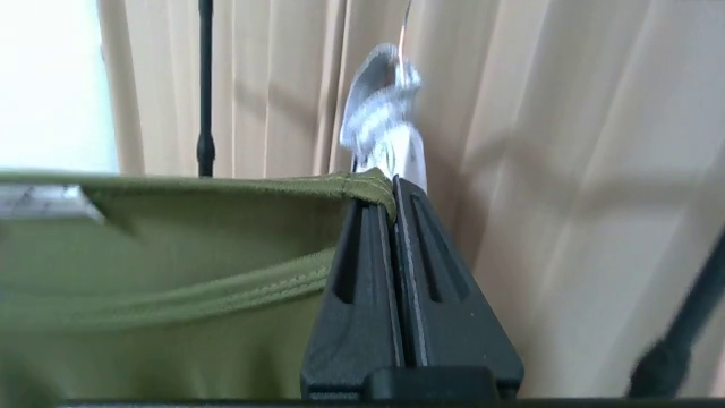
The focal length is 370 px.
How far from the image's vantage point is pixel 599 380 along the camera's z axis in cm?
61.0

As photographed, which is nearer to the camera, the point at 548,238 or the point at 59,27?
the point at 548,238

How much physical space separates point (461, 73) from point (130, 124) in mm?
1023

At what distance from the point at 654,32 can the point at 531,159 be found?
0.681 ft

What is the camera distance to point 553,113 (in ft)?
1.74

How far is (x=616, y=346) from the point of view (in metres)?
0.58

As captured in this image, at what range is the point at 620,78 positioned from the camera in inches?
18.78

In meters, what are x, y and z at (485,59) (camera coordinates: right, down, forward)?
(0.186, -0.225, 0.560)

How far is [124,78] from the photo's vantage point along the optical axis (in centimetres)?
105.7

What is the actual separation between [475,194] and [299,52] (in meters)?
0.42

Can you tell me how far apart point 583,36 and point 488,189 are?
9.81 inches

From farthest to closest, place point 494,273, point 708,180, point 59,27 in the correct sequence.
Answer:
1. point 59,27
2. point 494,273
3. point 708,180

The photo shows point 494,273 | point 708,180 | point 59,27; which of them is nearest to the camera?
point 708,180

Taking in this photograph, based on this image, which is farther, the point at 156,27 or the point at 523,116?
the point at 156,27

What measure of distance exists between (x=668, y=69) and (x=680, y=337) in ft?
1.10

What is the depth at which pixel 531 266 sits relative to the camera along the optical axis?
2.022 ft

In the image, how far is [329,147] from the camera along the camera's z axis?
30.11 inches

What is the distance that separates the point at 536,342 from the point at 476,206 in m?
0.27

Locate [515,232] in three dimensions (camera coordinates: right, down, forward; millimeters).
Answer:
(252, 43, 611)

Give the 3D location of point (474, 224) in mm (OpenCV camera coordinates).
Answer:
(193, 31, 642)

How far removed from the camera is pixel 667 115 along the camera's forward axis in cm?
46.5

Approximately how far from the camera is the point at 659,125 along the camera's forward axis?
472mm
